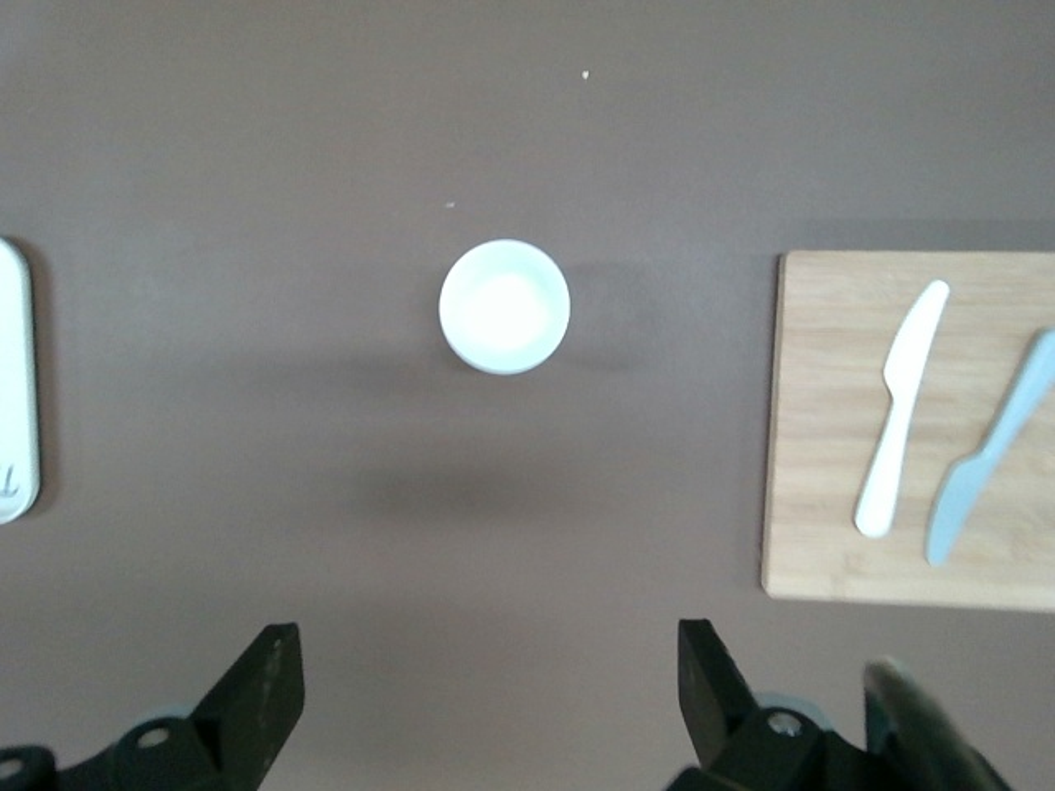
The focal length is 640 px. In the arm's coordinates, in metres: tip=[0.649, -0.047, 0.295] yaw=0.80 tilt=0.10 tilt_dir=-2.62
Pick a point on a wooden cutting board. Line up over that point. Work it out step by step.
Wooden cutting board: at (844, 304)
Where the gripper would land: (553, 444)
Offset right in the image ~ 0.194 m
Offset up in the image ~ 0.095 m
Image right, in the arm's axes = (cos(yaw), sin(yaw)) = (cos(0.80), sin(0.80)) = (0.697, 0.717)
Image up, in the arm's axes = (-sin(yaw), cos(yaw)) = (-0.717, 0.697)
Move = offset right * image right + offset up * image up = 0.194 * (0.697, 0.717) + 0.095 * (-0.717, 0.697) = (0.067, 0.205) m
Target = tip + move = (0.649, -0.047) + (0.067, 0.205) = (0.716, 0.158) m
Length of the move = sqrt(0.067**2 + 0.205**2) = 0.216 m
Already lined up (within 0.02 m)? 0.216 >= 0.02, so no
